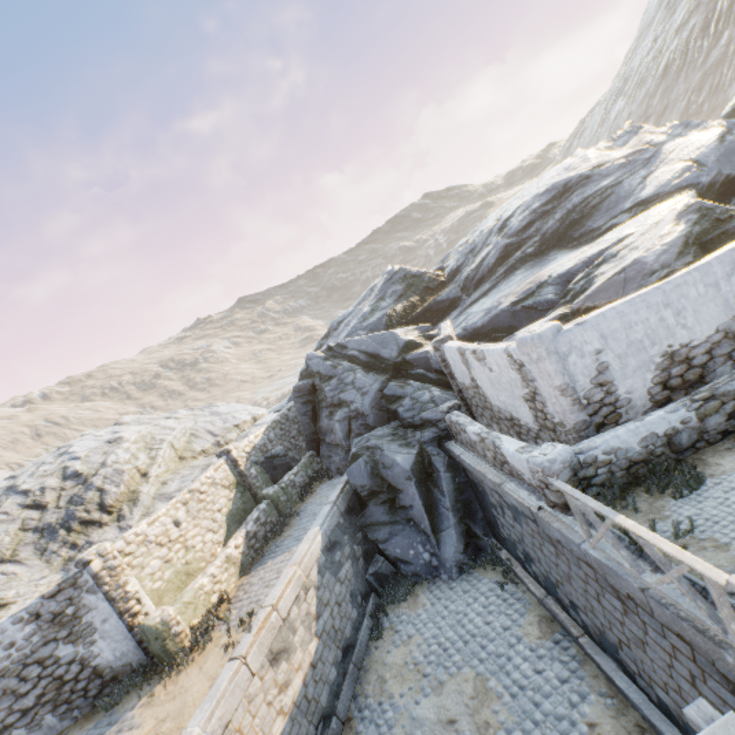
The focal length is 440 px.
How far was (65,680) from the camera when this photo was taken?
1026cm

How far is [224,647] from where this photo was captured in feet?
31.7

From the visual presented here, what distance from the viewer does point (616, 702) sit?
25.6 feet

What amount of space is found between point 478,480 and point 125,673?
10.3 meters

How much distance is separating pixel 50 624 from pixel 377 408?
1081 cm

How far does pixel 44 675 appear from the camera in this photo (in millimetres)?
10144

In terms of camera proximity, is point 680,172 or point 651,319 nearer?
point 651,319

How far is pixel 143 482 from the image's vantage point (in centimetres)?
1873

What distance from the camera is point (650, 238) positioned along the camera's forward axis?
12200 mm

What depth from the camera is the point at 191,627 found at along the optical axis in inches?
434

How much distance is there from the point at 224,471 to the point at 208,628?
218 inches

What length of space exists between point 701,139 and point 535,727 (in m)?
21.7

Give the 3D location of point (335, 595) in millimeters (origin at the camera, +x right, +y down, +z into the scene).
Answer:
(-899, 6592, 12539)

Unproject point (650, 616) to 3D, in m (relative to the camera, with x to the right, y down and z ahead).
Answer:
(4.19, 3.69, 6.34)

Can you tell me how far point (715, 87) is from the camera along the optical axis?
232 feet

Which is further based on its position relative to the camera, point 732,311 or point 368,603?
point 368,603

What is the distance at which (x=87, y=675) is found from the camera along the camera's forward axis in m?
10.4

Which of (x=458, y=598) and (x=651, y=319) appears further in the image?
(x=458, y=598)

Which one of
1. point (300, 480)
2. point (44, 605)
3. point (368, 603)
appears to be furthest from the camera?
point (300, 480)

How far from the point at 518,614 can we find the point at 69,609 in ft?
35.5

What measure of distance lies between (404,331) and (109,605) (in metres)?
13.2

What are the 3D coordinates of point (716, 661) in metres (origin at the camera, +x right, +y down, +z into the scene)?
(4.03, 3.40, 4.92)

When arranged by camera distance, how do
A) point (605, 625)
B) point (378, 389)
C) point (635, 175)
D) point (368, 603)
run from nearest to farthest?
point (605, 625), point (368, 603), point (378, 389), point (635, 175)
